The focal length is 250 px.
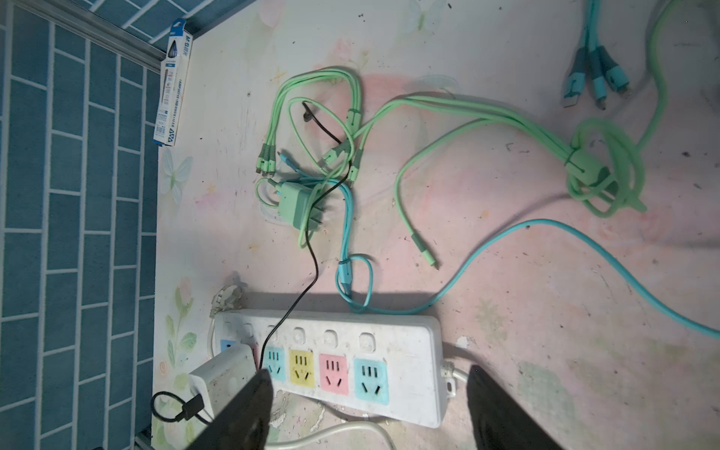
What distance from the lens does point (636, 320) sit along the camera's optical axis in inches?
6.73

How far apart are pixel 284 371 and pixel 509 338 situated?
231 millimetres

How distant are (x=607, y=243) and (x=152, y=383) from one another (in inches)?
31.06

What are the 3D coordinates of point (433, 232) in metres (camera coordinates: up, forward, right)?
(0.002, 0.237, 0.062)

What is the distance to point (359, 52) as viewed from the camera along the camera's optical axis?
0.279m

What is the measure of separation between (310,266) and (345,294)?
0.205ft

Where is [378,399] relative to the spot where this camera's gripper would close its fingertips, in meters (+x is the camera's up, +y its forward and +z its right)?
(-0.087, 0.133, 0.011)

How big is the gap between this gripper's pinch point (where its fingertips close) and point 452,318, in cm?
15.6

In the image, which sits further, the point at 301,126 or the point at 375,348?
the point at 301,126

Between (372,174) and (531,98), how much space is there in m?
0.148

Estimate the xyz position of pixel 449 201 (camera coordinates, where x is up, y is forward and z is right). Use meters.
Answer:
(0.029, 0.231, 0.075)

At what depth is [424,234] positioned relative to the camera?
0.241m

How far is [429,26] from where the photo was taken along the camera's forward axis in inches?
9.55

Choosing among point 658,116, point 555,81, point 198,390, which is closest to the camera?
point 658,116

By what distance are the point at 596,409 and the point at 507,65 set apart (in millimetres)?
255

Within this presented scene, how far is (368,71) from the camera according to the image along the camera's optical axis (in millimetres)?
274

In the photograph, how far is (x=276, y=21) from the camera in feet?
1.129

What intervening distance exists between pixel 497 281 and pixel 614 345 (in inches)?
3.19

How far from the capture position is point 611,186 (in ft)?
0.522

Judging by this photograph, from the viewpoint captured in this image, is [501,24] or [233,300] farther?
[233,300]

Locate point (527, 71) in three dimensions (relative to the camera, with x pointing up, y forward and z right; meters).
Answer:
(0.124, 0.204, 0.129)

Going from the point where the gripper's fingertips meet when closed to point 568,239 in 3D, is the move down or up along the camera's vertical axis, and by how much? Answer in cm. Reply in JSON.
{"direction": "up", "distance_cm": 4.8}

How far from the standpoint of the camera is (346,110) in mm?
286

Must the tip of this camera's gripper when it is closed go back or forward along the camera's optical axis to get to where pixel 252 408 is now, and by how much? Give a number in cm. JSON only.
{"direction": "back", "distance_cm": 1.8}

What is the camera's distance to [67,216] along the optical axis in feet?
1.426

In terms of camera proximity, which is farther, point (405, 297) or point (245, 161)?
point (245, 161)

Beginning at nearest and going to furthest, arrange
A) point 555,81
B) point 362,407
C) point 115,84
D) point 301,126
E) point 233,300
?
point 555,81 < point 362,407 < point 301,126 < point 233,300 < point 115,84
